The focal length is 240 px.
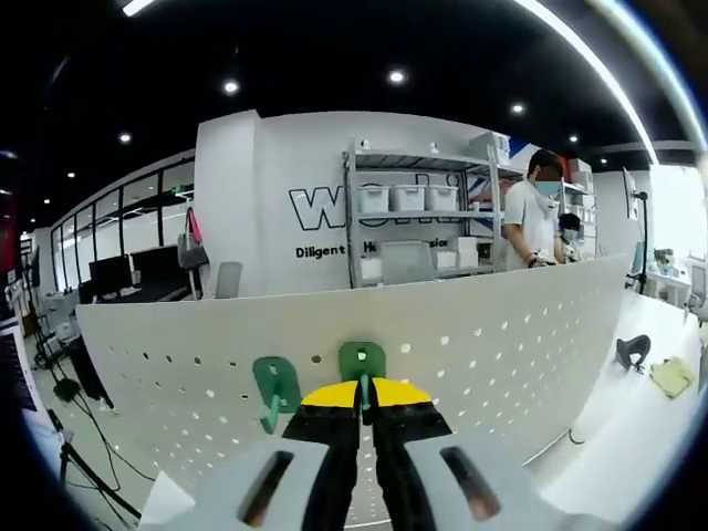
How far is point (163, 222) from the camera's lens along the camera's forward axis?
2466 millimetres

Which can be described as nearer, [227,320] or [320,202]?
[227,320]

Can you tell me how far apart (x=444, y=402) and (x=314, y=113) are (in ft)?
9.403

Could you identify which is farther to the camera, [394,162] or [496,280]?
[394,162]

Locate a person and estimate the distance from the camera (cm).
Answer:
(535, 216), 116.3 cm

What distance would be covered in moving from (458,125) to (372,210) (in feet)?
6.328

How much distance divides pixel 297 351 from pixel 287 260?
2.477m

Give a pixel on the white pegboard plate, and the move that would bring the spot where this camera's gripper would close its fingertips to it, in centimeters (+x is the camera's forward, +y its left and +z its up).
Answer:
(498, 344), offset (1.8, -10.3, -0.3)

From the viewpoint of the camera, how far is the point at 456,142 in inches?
99.20

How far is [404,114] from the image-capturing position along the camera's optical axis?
2369 mm

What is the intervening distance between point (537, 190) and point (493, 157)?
1.066 metres

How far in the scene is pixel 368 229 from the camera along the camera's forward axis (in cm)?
253.1

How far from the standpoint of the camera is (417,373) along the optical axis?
0.442 ft

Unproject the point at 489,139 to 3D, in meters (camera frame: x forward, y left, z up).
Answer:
(2.083, -1.499, 1.512)

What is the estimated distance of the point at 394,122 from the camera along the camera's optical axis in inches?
93.22

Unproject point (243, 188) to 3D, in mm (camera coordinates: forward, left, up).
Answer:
(2035, 1156, 824)

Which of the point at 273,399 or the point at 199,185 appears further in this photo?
the point at 199,185

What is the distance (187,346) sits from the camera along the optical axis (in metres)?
0.109

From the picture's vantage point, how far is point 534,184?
3.774ft

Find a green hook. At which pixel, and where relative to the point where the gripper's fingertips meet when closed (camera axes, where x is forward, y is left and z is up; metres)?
(362, 363), offset (-0.001, -0.004, -0.001)
